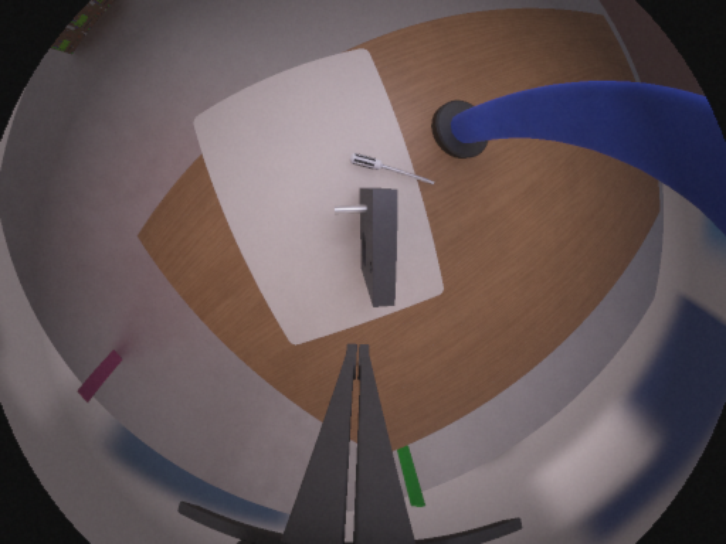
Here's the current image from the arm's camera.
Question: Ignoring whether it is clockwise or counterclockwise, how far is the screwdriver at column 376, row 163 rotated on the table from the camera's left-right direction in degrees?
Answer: Approx. 15 deg

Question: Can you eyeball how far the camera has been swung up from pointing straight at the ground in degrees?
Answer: Approx. 22 deg

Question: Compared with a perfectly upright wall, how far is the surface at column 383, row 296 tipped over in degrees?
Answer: Approx. 90 deg

